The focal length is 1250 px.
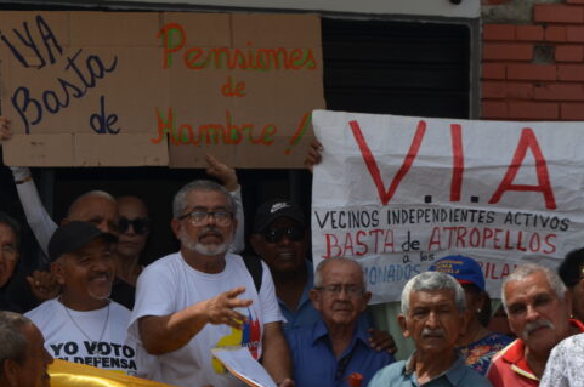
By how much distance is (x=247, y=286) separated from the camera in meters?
5.57

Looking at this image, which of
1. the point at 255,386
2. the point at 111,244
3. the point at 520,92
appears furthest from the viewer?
the point at 520,92

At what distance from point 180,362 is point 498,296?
6.30 feet

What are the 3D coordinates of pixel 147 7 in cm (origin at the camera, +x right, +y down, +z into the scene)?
(-81, -105, 703)

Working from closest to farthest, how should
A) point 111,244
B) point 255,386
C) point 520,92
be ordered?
point 255,386 < point 111,244 < point 520,92

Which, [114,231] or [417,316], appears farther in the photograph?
[114,231]

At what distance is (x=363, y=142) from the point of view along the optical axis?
6.35 meters

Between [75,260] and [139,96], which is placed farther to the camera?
[139,96]

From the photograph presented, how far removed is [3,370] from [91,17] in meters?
2.68

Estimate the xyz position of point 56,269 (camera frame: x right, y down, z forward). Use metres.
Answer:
(-1.07, 0.35, 5.66)

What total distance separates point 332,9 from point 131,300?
2225mm

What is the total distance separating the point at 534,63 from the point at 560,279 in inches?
87.6

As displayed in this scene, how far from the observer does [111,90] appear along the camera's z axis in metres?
6.71

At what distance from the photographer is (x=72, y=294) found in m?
5.63

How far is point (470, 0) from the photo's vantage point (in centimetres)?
739

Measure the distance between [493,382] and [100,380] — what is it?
1624mm

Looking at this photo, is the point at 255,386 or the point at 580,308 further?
the point at 580,308

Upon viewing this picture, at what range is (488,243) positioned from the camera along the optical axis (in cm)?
647

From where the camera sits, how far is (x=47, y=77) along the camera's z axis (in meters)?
6.64

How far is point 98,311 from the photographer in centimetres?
561

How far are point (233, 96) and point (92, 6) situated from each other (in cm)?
98

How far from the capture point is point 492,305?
6.45 meters

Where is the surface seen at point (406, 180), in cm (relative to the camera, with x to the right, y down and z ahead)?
(58, -7, 641)
